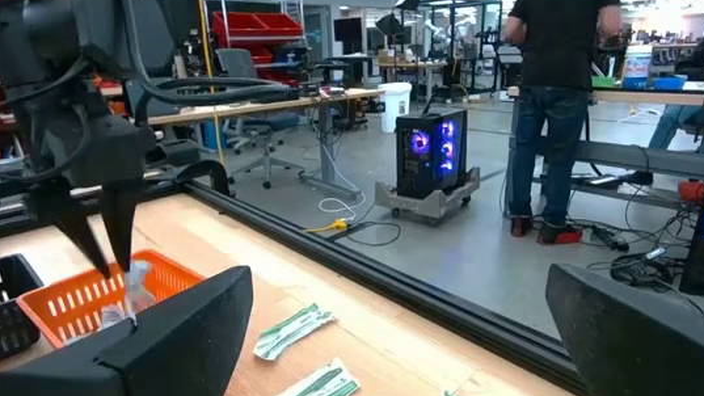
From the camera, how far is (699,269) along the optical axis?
1.557 m

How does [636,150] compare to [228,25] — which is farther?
[228,25]

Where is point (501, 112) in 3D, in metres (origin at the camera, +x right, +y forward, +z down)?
(1.568, 4.454, -0.900)

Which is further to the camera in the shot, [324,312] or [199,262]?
[199,262]

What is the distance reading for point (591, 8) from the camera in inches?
63.57

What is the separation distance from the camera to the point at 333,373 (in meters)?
0.321

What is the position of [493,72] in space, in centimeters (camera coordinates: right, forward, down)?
(143.3, 430.2, -126.6)

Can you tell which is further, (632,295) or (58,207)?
(58,207)

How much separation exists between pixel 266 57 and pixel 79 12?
12.074 feet

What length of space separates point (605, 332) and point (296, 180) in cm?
312.6

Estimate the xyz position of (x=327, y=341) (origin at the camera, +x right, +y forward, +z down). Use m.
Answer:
(-0.022, 0.366, 0.125)

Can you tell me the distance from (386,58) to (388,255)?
261.0 centimetres

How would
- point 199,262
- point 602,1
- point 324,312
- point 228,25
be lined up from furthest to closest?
1. point 228,25
2. point 602,1
3. point 199,262
4. point 324,312

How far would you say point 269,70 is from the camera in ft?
11.552

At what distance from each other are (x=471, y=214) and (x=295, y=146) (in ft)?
6.797

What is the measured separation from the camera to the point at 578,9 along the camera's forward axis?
5.329ft

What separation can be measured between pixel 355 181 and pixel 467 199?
800mm

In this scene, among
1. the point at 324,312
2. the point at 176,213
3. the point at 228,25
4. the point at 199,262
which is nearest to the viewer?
the point at 324,312

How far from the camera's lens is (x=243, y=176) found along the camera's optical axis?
132.91 inches

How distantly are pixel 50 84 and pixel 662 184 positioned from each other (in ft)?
8.291

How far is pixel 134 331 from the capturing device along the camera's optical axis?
2.71 inches

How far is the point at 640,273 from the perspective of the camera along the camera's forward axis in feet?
5.518

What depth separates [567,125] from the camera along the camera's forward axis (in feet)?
5.814
